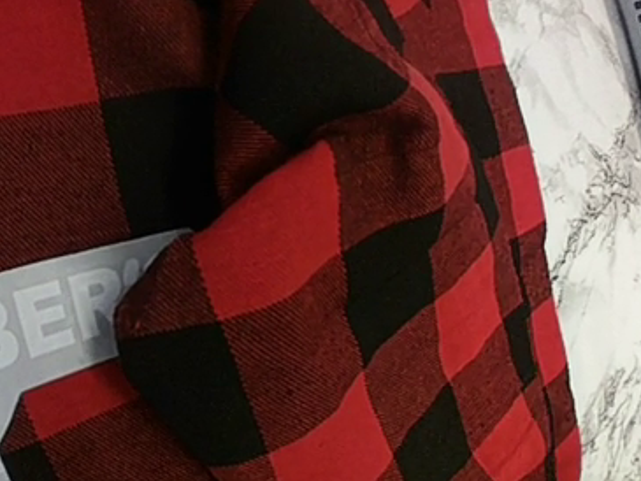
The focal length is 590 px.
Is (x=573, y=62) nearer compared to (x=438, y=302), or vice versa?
(x=438, y=302)

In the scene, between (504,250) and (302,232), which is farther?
(504,250)

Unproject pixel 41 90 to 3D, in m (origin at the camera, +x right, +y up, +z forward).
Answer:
(-0.064, 0.034, 0.123)

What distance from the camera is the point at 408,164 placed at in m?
0.153

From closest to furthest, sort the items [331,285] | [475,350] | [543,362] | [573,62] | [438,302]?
1. [331,285]
2. [438,302]
3. [475,350]
4. [543,362]
5. [573,62]

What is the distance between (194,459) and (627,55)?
0.440 meters

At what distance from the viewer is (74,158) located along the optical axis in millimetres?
129

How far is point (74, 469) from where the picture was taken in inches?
4.87

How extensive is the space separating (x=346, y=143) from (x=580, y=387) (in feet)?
0.833

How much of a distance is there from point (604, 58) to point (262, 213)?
351mm

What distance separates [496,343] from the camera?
8.93 inches

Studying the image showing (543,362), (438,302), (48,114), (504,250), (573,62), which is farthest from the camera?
(573,62)

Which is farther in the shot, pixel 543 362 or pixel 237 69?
pixel 543 362

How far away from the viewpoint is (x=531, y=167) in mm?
266

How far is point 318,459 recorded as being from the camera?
0.152 metres

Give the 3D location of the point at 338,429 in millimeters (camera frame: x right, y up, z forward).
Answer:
(5, -51, 154)

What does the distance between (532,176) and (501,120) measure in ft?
0.115

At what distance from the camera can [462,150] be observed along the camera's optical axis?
0.571 feet

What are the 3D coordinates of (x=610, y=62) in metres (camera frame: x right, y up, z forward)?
(0.212, 0.129, 0.385)

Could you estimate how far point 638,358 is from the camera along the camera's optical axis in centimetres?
39.1

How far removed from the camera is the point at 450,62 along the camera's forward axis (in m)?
0.226

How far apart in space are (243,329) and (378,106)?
6.2 centimetres
